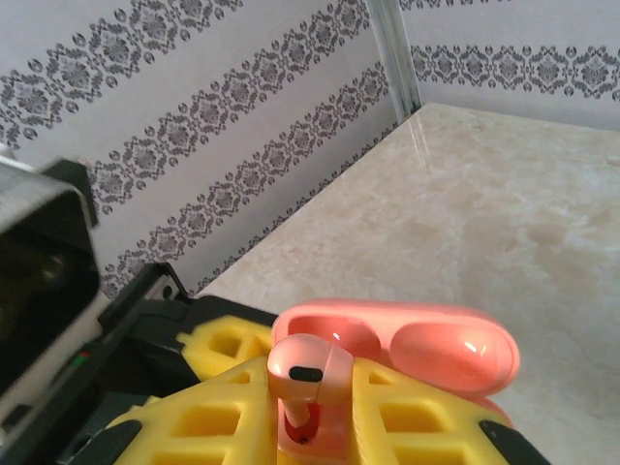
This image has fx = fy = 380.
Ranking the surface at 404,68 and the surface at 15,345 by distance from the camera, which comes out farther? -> The surface at 404,68
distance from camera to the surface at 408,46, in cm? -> 71.0 centimetres
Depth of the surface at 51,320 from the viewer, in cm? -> 9.5 centimetres
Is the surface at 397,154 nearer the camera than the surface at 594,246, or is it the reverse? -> The surface at 594,246
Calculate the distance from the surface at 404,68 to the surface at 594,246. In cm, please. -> 48.9 centimetres
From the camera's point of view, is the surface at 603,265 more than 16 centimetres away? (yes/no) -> Yes
